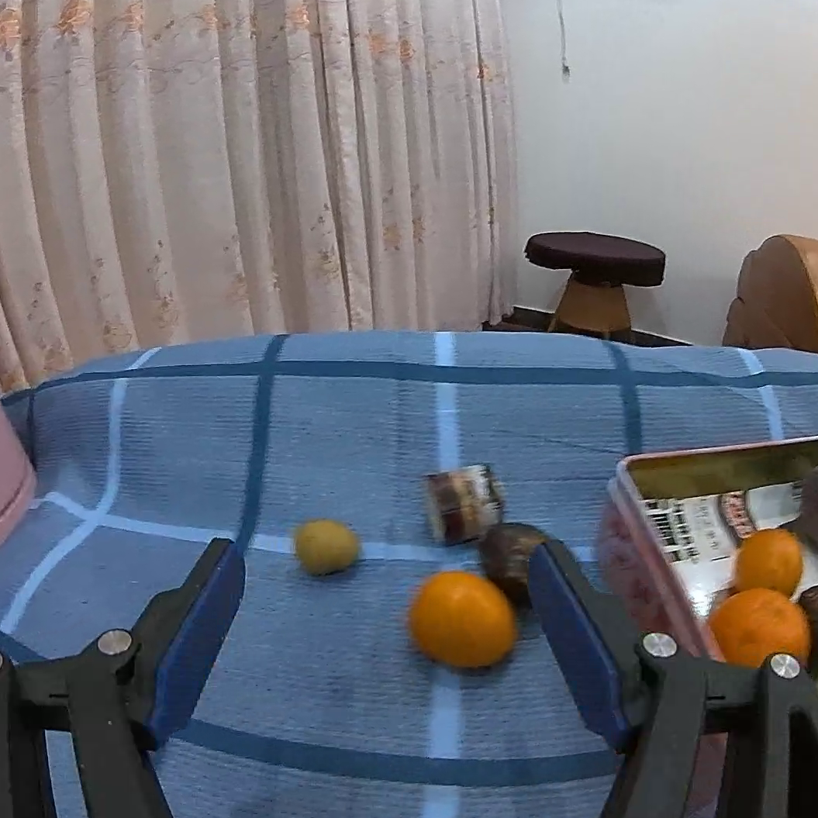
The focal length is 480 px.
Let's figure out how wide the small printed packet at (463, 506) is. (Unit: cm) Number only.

3.4

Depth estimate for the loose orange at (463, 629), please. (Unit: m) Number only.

0.153

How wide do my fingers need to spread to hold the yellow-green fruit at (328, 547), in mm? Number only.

30

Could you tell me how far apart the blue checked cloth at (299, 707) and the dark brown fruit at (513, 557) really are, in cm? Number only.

9.9

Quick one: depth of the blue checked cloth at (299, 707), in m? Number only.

0.151

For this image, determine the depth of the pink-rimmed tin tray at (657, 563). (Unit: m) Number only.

0.144

